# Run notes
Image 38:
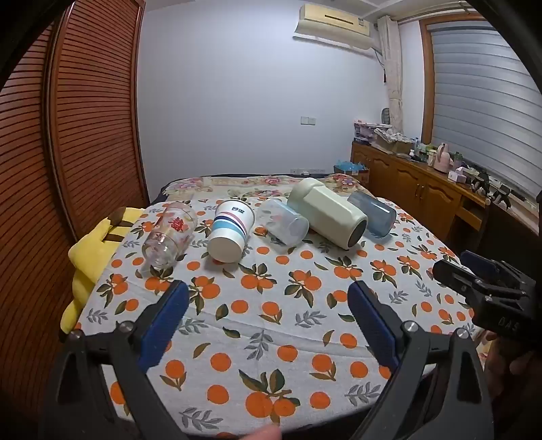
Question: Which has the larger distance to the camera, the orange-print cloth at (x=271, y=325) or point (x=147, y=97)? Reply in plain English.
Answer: Point (x=147, y=97) sits farther back.

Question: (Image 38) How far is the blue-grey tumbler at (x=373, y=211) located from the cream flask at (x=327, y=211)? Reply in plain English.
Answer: 11.5 cm

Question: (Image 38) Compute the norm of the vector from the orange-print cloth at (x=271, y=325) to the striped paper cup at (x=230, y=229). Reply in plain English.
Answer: Roughly 13.9 cm in a straight line.

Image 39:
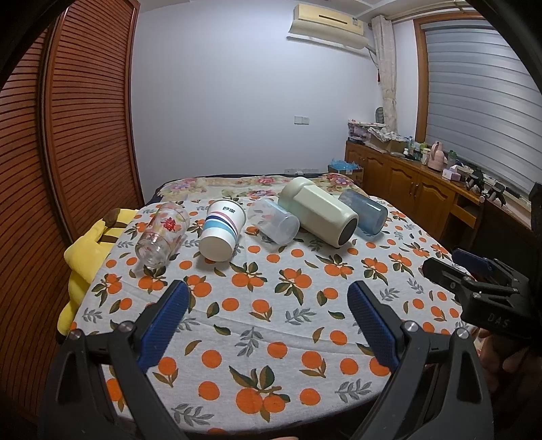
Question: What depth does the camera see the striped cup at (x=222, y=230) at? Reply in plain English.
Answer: 28.6 cm or so.

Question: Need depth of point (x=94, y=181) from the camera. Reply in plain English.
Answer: Somewhere near 65.7 cm.

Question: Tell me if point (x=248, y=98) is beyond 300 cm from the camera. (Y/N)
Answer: N

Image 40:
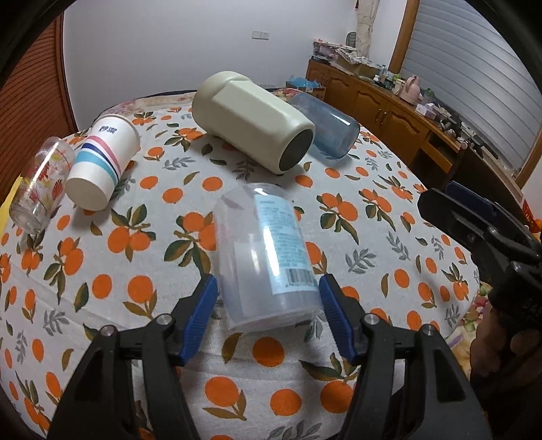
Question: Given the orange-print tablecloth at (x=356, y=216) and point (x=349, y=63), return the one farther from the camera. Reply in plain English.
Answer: Point (x=349, y=63) is farther.

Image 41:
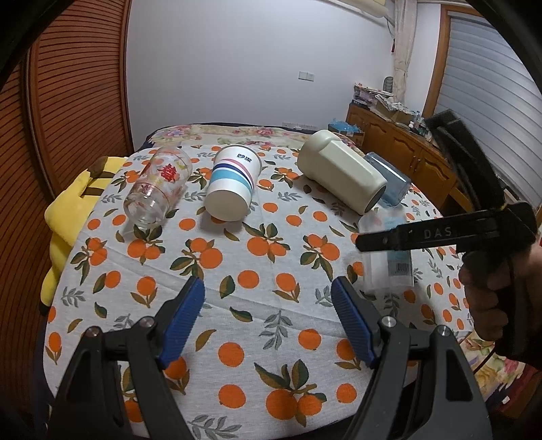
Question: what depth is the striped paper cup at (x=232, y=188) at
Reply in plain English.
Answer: 21.7 cm.

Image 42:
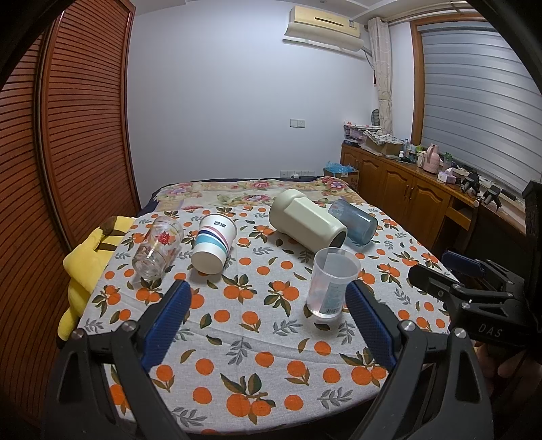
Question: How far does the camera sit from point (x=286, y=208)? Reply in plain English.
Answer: Close to 37.5 cm.

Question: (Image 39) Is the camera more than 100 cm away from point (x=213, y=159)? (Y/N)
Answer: Y

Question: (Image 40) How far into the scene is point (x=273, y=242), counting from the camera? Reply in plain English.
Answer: The camera is 10.4 cm from point (x=273, y=242).

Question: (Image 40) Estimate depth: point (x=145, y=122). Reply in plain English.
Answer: Looks like 26.7 cm.

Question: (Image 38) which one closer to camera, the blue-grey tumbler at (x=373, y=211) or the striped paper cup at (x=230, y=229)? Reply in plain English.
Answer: The striped paper cup is the nearer one.

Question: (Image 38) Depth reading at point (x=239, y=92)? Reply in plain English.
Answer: 178.9 cm or so.

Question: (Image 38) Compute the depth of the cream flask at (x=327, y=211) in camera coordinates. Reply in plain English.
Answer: I'd say 33.0 cm.

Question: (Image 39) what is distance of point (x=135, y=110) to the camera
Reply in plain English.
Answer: Approximately 162.0 cm.

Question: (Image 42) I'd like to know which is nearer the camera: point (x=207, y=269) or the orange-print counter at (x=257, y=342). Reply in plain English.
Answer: The orange-print counter at (x=257, y=342) is closer to the camera.

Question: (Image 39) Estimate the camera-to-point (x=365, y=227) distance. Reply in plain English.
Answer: Close to 38.0 cm.

